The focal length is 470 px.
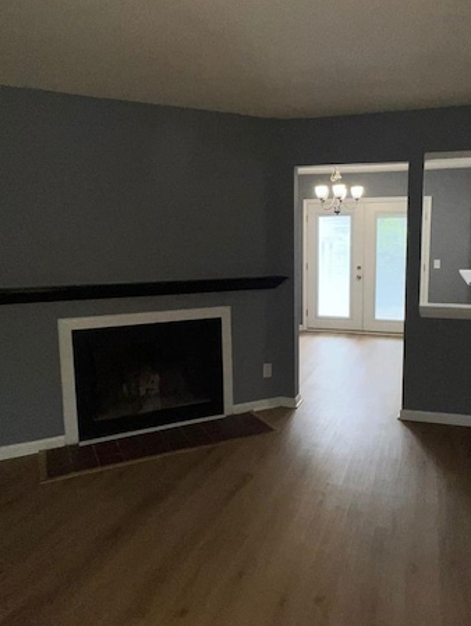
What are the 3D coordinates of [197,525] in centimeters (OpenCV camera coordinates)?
(-18, 112, 251)

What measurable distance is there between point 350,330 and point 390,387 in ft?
8.82

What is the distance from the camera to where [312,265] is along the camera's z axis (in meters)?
7.35

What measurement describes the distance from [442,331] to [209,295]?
1.88m

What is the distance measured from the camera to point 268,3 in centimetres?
184

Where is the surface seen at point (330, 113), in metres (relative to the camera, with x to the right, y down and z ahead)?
(0.77, -1.56, 3.54)

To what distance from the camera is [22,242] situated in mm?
3312

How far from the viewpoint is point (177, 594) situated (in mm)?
2030

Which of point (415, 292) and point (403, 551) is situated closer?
point (403, 551)

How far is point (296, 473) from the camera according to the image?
299 centimetres

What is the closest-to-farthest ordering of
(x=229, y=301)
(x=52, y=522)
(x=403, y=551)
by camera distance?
1. (x=403, y=551)
2. (x=52, y=522)
3. (x=229, y=301)

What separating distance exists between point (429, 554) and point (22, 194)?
3232 millimetres

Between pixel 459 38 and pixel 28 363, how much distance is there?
3271mm

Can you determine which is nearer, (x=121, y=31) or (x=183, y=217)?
(x=121, y=31)

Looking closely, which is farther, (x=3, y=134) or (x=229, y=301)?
(x=229, y=301)

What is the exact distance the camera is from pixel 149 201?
356cm

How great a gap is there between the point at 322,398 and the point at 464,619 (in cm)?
267

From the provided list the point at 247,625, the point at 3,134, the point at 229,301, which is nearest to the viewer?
the point at 247,625

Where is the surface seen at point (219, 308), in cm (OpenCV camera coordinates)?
(-10, -5, 385)

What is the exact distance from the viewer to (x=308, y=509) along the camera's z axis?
2582mm

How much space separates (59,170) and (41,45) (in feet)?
3.23

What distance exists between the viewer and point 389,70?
254 centimetres

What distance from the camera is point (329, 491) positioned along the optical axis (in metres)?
2.75
